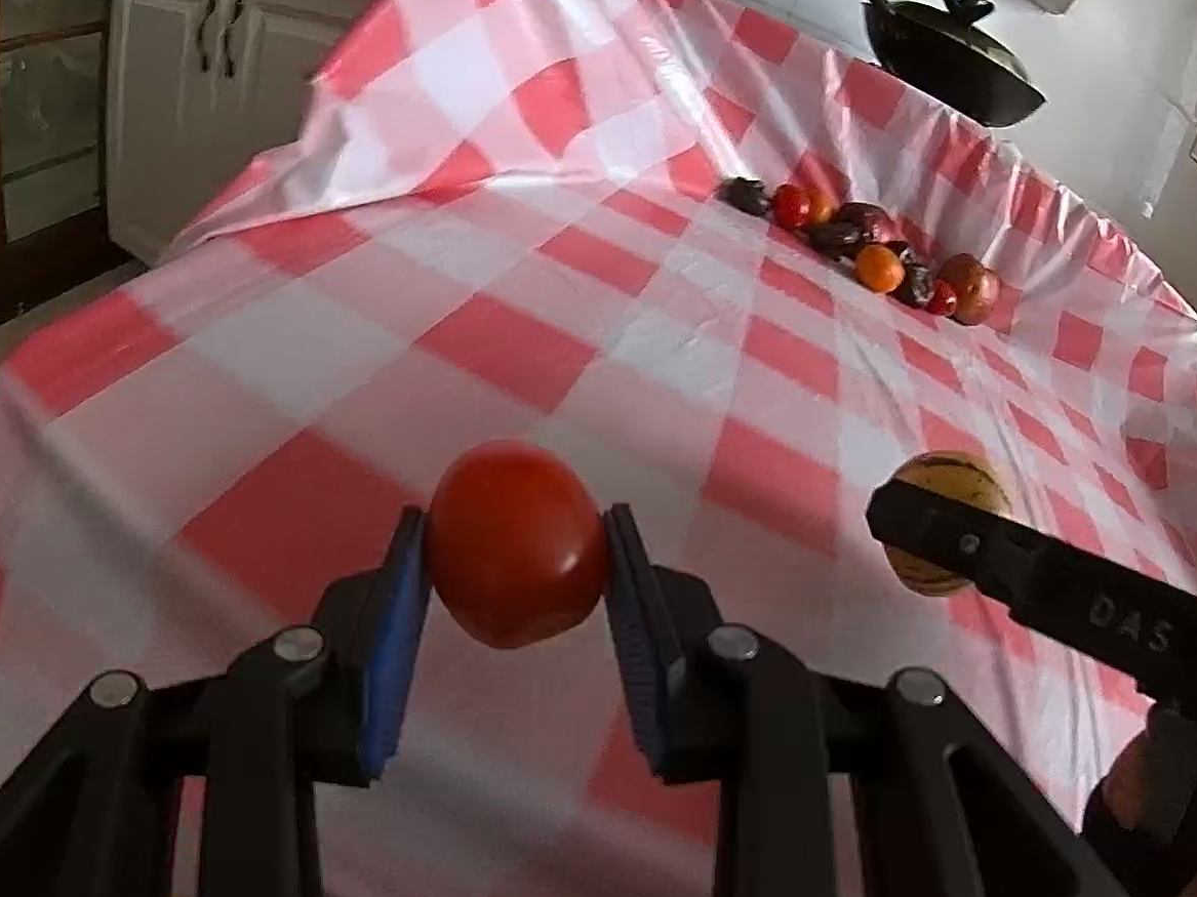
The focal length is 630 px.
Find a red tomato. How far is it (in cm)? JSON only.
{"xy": [513, 530], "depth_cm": 10.0}
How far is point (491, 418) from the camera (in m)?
0.211
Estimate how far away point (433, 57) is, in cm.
31.0
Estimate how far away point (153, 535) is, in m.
0.139
